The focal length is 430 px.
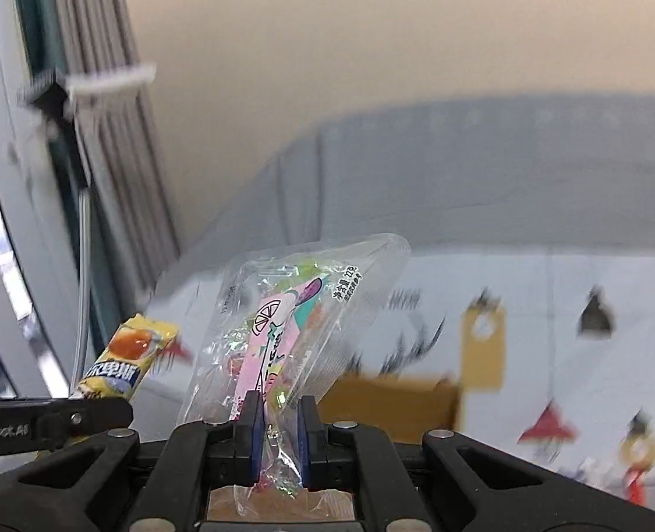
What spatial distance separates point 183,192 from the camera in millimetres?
1117

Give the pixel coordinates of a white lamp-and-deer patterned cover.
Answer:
[577,354]

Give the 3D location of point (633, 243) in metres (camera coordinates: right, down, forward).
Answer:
(0.440, -0.043, 0.512)

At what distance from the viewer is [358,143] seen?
2.362 feet

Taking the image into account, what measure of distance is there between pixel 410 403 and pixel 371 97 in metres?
0.608

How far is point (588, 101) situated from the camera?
0.570 m

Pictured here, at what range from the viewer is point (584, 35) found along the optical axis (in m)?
0.611

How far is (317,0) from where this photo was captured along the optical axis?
2.590 feet

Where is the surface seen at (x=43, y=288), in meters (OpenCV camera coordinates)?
(-0.778, 0.048, 1.017)

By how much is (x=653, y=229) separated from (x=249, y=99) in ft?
2.769

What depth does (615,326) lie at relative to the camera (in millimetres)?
492

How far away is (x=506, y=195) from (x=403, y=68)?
352mm

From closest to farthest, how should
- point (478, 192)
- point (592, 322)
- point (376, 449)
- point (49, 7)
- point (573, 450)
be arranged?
1. point (376, 449)
2. point (573, 450)
3. point (592, 322)
4. point (478, 192)
5. point (49, 7)

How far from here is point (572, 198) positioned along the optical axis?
1.835ft

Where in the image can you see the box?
(396, 406)

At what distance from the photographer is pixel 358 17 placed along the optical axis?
774mm

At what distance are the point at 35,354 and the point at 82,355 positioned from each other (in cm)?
29.1

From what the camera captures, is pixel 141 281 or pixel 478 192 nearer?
pixel 478 192

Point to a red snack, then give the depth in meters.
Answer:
[635,485], 0.383 meters

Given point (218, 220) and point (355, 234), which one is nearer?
point (355, 234)
